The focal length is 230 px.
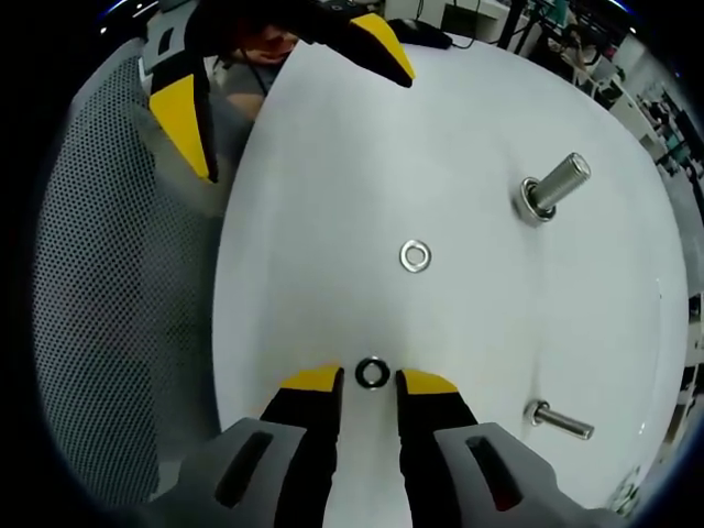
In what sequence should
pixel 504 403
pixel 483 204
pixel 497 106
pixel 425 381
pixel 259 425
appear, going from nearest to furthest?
1. pixel 259 425
2. pixel 425 381
3. pixel 504 403
4. pixel 483 204
5. pixel 497 106

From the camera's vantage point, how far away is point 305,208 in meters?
0.144

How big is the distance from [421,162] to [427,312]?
0.104 m

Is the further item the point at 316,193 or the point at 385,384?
the point at 316,193

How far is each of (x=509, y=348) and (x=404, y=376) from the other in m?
0.079

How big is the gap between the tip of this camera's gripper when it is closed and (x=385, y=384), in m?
0.013

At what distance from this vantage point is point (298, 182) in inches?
5.86

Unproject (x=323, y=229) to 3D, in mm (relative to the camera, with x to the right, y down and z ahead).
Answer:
(-22, -24, 140)

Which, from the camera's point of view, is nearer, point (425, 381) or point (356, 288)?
point (425, 381)

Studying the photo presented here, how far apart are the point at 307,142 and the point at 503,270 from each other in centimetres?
16.8

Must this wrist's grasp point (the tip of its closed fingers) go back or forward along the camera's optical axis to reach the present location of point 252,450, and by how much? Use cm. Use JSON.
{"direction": "back", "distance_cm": 7.6}

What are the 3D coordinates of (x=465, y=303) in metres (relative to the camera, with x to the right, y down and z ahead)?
(0.063, 0.021, 0.128)

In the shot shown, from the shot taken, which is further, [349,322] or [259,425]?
[349,322]

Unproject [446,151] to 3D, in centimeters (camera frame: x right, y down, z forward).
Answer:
(6.6, -9.0, 15.4)

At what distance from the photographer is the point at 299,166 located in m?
0.152

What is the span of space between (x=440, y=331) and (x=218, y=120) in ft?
0.751

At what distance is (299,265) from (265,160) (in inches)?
3.61

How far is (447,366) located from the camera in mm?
120

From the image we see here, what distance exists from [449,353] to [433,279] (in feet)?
0.146

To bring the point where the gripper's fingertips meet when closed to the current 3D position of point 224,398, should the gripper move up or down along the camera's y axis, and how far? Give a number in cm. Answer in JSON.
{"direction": "down", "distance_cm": 2.4}

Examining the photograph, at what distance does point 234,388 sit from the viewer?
11.8 cm

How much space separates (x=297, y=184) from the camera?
0.149 m

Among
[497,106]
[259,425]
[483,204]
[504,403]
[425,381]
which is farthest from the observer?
[497,106]

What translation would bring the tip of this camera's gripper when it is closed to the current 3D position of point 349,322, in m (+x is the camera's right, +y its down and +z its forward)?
(-0.010, -0.032, 0.002)

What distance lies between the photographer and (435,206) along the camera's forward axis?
0.143 metres

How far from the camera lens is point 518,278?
0.429ft

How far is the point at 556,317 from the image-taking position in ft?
0.405
